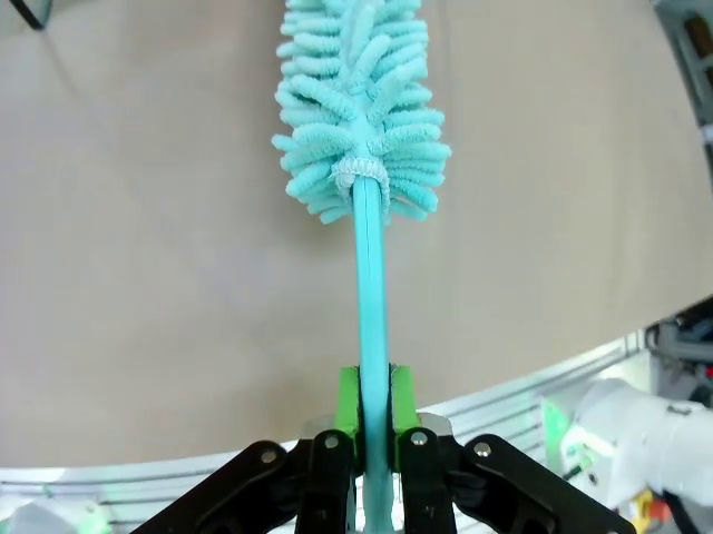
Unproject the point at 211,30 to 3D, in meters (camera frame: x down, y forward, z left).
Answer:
(-0.204, 0.279, 0.126)

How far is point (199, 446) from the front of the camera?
271mm

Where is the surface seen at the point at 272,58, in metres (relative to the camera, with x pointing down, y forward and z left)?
(-0.175, 0.290, 0.073)

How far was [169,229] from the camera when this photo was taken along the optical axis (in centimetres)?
27.2

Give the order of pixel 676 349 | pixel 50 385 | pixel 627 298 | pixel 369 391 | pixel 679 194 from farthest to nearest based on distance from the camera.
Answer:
pixel 676 349 → pixel 679 194 → pixel 627 298 → pixel 50 385 → pixel 369 391

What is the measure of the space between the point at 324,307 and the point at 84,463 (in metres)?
0.242

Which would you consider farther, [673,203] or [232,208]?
[673,203]

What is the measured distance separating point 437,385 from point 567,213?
0.669 ft

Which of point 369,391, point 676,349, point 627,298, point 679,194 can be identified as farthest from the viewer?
point 676,349

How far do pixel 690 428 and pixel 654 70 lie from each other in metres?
0.467

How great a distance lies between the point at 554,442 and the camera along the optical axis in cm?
49.6

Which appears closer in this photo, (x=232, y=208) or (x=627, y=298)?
(x=232, y=208)

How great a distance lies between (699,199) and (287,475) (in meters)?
0.599

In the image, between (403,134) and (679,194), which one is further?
(679,194)

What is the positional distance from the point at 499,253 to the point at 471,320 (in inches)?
2.48

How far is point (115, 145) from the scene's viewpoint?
0.858ft

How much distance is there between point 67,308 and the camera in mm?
251

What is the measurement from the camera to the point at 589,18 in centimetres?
37.5

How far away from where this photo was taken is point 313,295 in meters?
0.295

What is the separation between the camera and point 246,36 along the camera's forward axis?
28.6 centimetres

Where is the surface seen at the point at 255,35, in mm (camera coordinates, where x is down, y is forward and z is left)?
(-199, 287, 89)

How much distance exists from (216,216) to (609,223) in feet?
1.224

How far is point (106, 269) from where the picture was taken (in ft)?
0.851
